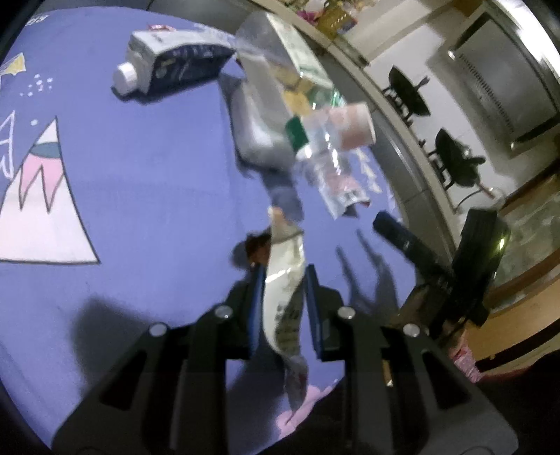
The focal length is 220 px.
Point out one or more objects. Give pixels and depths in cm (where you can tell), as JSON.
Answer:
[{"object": "crumpled white wrapper", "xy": [285, 298], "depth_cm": 9.7}, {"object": "clear plastic bottle", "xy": [317, 154]}, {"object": "grey pouch", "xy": [254, 130], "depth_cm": 16.9}, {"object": "pink cup", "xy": [352, 124], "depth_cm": 21.8}, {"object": "purple tablecloth", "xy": [147, 182], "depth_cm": 12.0}]

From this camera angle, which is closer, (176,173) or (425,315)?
(176,173)

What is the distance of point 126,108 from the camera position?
0.12 metres

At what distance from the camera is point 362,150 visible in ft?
1.49

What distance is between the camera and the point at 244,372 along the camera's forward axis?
11.7cm

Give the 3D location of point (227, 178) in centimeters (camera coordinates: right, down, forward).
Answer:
(-4.5, -3.6, 16.8)

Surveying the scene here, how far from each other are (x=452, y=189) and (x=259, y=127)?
47.06 inches

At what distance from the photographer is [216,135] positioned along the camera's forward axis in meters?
0.17

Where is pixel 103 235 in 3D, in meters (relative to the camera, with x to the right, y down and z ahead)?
(-0.101, 0.007, 0.091)

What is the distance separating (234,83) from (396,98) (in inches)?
39.36

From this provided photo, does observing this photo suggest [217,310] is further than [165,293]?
No

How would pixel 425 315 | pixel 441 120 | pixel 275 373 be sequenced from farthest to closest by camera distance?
1. pixel 441 120
2. pixel 425 315
3. pixel 275 373

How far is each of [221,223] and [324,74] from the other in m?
0.15

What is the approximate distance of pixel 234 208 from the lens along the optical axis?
0.16m

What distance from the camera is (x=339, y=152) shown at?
0.15 meters

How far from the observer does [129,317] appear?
8.6 centimetres

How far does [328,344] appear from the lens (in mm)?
64
